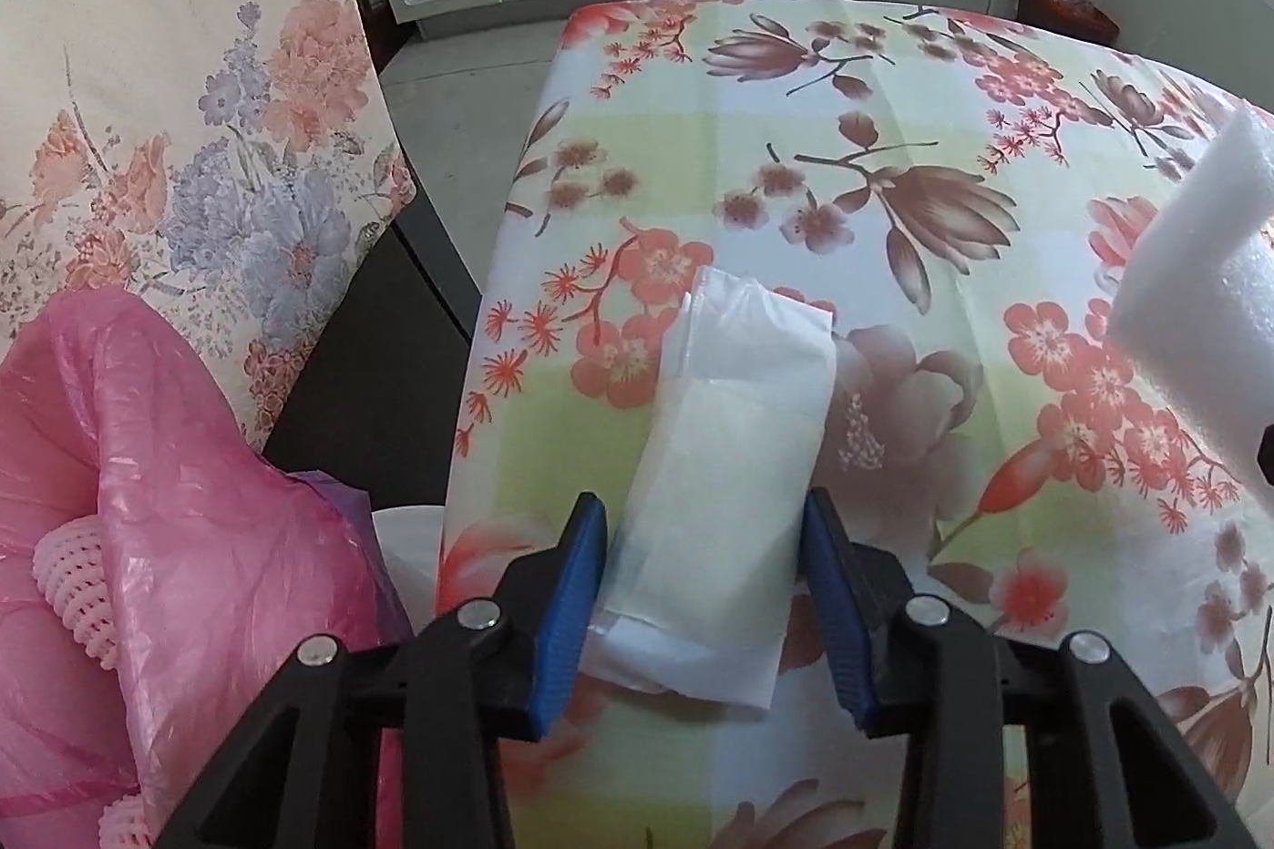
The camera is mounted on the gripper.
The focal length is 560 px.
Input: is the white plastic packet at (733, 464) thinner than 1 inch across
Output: No
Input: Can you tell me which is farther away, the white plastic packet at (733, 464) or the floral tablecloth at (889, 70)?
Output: floral tablecloth
